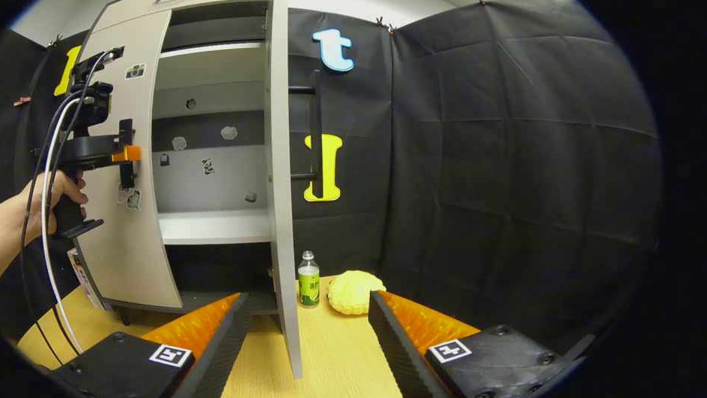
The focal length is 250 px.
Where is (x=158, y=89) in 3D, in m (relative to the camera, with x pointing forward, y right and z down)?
(0.482, -0.578, -0.387)

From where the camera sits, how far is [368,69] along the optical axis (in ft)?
2.935

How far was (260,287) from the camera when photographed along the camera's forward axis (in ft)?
1.877

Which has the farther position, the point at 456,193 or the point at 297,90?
the point at 456,193

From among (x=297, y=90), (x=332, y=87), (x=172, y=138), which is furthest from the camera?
(x=332, y=87)

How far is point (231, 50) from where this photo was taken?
1.224 ft

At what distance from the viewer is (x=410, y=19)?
3.243 ft

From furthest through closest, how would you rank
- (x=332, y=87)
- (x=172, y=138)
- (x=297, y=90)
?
(x=332, y=87) > (x=172, y=138) > (x=297, y=90)

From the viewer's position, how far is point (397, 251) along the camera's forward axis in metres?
1.093

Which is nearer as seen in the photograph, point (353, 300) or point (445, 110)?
point (353, 300)

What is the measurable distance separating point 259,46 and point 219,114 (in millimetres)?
327

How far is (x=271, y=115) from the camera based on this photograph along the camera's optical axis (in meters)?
0.177

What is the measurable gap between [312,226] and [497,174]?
0.714 m

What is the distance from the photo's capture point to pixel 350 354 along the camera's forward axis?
0.478 metres

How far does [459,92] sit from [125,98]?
98.2cm

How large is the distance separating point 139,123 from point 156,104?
0.476m

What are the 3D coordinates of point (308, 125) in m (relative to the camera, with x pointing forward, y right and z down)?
(0.821, -0.154, -0.302)

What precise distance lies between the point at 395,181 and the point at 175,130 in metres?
0.867

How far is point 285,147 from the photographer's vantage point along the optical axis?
18.6cm

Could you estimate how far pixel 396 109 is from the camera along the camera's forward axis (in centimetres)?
99.4

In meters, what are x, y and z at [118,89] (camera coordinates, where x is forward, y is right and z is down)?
(0.191, -0.340, -0.187)

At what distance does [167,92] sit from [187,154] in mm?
257

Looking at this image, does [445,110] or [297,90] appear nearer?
[297,90]
